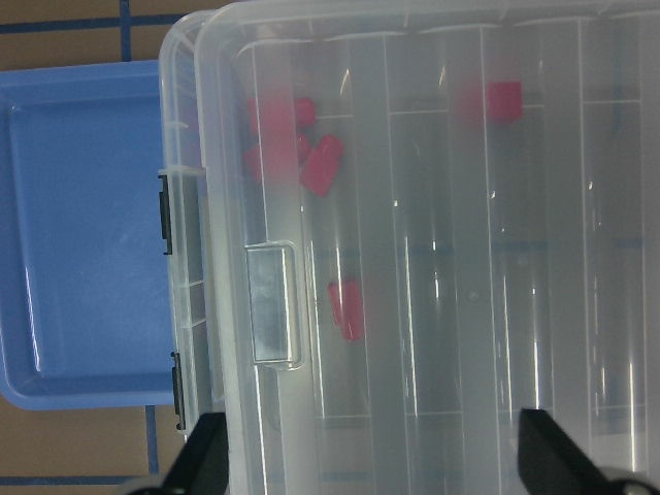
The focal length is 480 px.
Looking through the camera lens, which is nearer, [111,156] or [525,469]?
[525,469]

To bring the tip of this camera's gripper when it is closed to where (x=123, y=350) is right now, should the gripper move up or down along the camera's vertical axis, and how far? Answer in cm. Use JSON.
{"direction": "down", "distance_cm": 4.6}

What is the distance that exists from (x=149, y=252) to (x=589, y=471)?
0.447 m

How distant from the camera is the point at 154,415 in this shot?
0.493 m

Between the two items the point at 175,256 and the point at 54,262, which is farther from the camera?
the point at 54,262

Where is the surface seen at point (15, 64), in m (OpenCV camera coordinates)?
(-0.316, -0.184, 0.474)

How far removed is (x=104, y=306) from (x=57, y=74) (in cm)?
22.8

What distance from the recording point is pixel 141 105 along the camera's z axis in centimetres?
47.1

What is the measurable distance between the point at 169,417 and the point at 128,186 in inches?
9.42

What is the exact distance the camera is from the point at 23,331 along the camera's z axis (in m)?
0.484

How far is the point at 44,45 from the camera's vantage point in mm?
471

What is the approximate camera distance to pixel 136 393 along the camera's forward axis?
1.559 feet

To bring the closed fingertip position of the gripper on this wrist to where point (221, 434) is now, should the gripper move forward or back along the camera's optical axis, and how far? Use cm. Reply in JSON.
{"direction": "back", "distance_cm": 2.2}

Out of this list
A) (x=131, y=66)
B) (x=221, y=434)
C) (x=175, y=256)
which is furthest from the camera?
(x=131, y=66)

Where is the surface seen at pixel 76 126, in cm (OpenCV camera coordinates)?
(-25.4, -12.2, 47.4)

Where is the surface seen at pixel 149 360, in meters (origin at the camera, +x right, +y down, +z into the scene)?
(-0.188, 0.114, 0.491)

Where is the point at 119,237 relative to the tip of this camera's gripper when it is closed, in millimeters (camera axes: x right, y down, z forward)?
(-228, -69, 322)

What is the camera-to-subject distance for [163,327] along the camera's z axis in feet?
1.598

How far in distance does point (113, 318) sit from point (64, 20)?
0.300m

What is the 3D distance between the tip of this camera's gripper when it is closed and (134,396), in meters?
0.388

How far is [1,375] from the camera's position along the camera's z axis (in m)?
0.467

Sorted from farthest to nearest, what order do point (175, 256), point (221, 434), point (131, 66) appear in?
point (131, 66), point (175, 256), point (221, 434)

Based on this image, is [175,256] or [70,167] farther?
[70,167]

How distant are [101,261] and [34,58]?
21.2 cm

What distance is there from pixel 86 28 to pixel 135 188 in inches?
6.43

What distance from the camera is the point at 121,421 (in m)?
0.495

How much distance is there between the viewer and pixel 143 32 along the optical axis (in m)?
0.467
